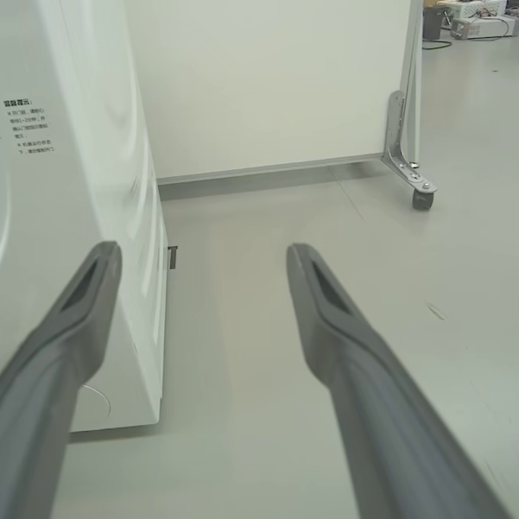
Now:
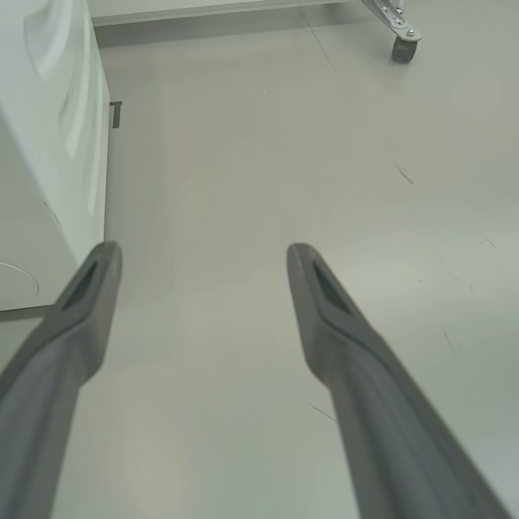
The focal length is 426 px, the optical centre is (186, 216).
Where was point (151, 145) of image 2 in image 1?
[203, 284]
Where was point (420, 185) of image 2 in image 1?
[451, 321]
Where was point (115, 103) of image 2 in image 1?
[172, 247]
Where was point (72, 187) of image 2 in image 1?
[145, 321]
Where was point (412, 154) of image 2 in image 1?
[440, 292]
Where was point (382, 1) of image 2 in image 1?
[399, 159]
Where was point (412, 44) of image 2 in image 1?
[429, 195]
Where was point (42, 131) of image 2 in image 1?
[129, 277]
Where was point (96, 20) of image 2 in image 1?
[159, 180]
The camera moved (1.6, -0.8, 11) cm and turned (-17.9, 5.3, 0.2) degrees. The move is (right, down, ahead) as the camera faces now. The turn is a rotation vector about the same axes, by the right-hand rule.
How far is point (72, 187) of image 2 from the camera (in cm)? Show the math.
In image 1: (145, 321)
Lens distortion: small
With the camera's turn undone = (145, 321) rotated by (17.9, -5.3, -0.2) degrees = (106, 186)
Shift in x = 106 - 72 = 34 px
Pixels from centre = 106 - 186 = -80 px
Depth = (focal length * move right - pixels from centre * move ahead) / shift = (426 * 1.6 - (-80) * 11) / 34 = (681.6 - (-880)) / 34 = 1561.6 / 34 = 45.9 cm
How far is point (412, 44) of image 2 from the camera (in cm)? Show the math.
In image 1: (429, 195)
Lens distortion: small
With the camera's turn undone = (429, 195) rotated by (17.9, -5.3, -0.2) degrees = (393, 58)
Shift in x = 393 - 412 = -19 px
Pixels from centre = 393 - 186 = 207 px
Depth = (focal length * move right - pixels from centre * move ahead) / shift = (426 * 1.6 - 207 * 11) / (-19) = (681.6 - 2277) / (-19) = -1595.4 / (-19) = 84.0 cm
